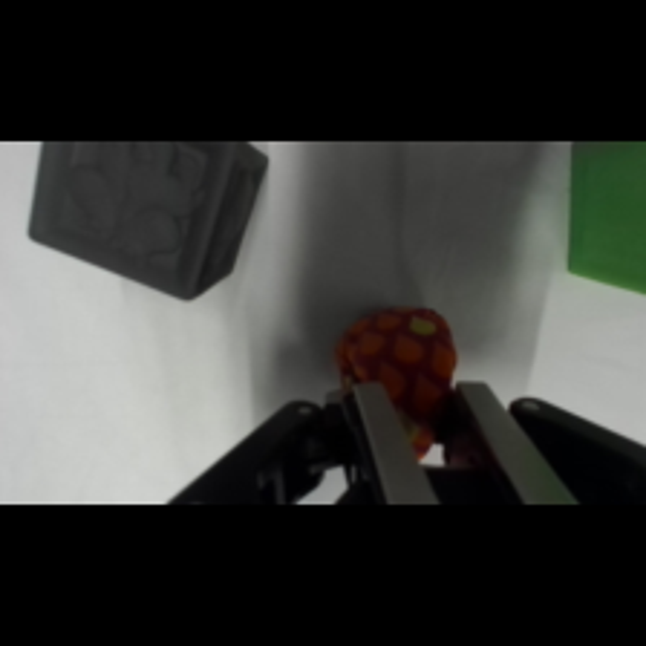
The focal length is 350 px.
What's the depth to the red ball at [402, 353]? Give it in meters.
0.128 m
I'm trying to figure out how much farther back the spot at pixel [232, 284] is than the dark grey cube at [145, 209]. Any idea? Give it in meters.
0.058 m
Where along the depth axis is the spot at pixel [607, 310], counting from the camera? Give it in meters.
0.169 m
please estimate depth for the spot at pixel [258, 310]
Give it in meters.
0.171 m
